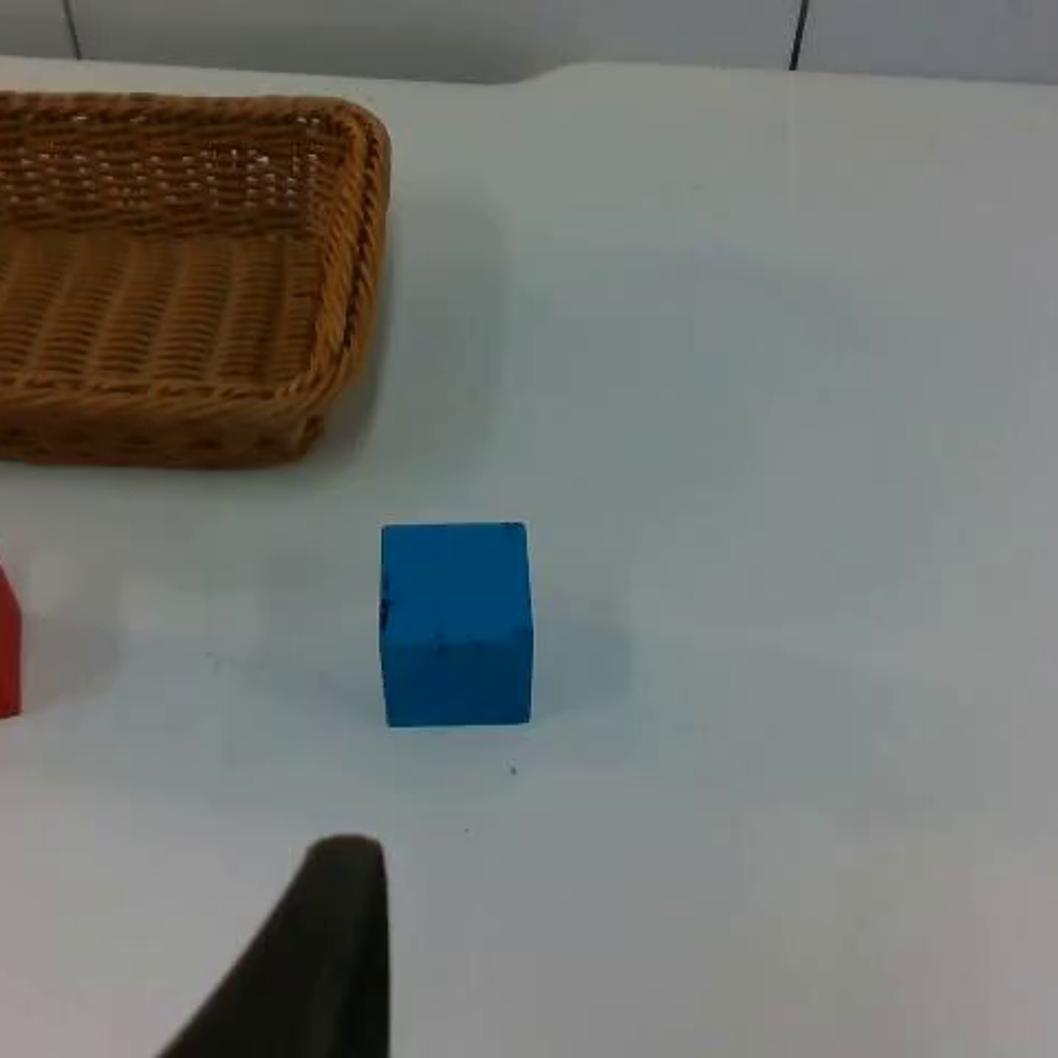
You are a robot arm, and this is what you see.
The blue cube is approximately 48 millimetres in width.
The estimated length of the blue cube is 68 millimetres.
